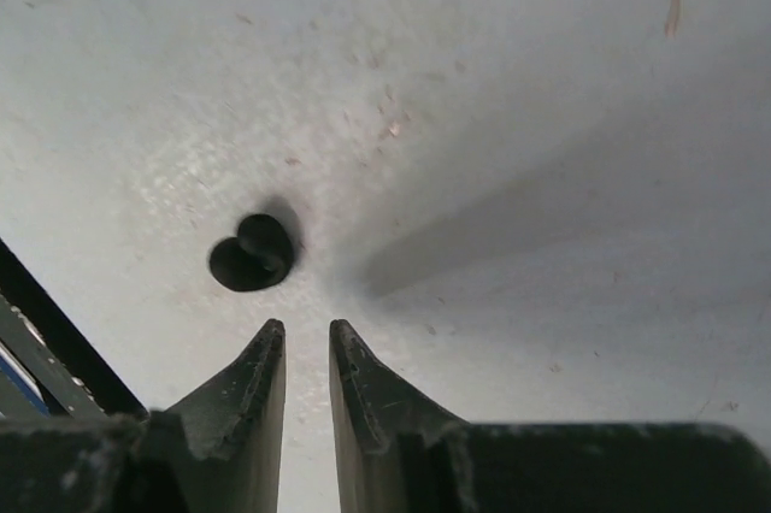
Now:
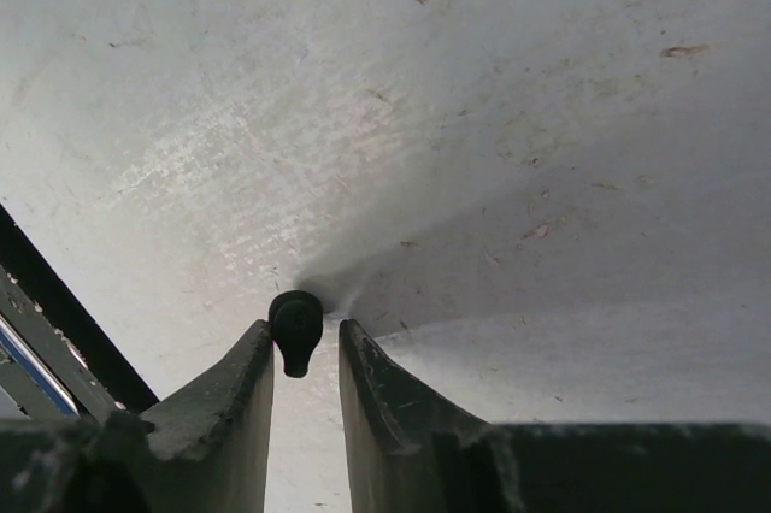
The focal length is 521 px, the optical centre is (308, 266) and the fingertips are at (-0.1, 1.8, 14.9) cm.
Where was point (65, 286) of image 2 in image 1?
[18, 260]
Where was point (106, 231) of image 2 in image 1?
[47, 194]
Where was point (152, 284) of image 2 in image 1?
[91, 243]
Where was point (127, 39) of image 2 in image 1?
out of view
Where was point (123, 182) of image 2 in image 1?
[56, 142]
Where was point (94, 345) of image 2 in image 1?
[49, 319]
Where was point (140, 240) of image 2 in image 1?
[76, 198]
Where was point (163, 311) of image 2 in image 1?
[104, 270]
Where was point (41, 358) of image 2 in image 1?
[2, 340]
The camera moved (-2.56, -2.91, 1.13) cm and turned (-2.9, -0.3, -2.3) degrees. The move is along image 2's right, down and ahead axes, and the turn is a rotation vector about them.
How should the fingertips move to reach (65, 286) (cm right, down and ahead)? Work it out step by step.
Match in image 1: (18, 260)
Lens distortion: small
Corrected for the turn = (18, 260) rotated by (2.9, 0.3, 2.3) degrees = (22, 222)
Parallax in y = 222 − 286 = -64 px
Pixels from centre = 222 − 266 = -44 px
Depth = (focal length × move down − pixels from centre × move ahead) / parallax = (521 × (-2.91) − (-44) × 1.13) / (-64) = (-1516.11 − (-49.72)) / (-64) = -1466.39 / (-64) = 22.9 cm
Right of the camera = (x − centre x) × depth / focal length = (65 − 308) × 22.9 / 521 = -10.7 cm
Down from the camera = (y − centre y) × depth / focal length = (286 − 266) × 22.9 / 521 = 0.9 cm
From the fingertips = (right, down, depth) − fingertips = (-10.7, 0.9, 22.9) − (-0.1, 1.8, 14.9) = (-10.6, -0.9, 8.0) cm
If I closed now, would that point be between the fingertips? no
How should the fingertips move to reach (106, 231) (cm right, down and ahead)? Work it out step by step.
Match in image 1: (47, 194)
Lens distortion: small
Corrected for the turn = (47, 194) rotated by (2.9, 0.3, 2.3) degrees = (52, 157)
Parallax in y = 157 − 231 = -74 px
Pixels from centre = 157 − 266 = -109 px
Depth = (focal length × move down − pixels from centre × move ahead) / parallax = (521 × (-2.91) − (-109) × 1.13) / (-74) = (-1516.11 − (-123.17)) / (-74) = -1392.94 / (-74) = 18.8 cm
Right of the camera = (x − centre x) × depth / focal length = (106 − 308) × 18.8 / 521 = -7.3 cm
Down from the camera = (y − centre y) × depth / focal length = (231 − 266) × 18.8 / 521 = -1.3 cm
From the fingertips = (right, down, depth) − fingertips = (-7.3, -1.3, 18.8) − (-0.1, 1.8, 14.9) = (-7.2, -3.1, 3.9) cm
If I closed now, would that point be between the fingertips? no
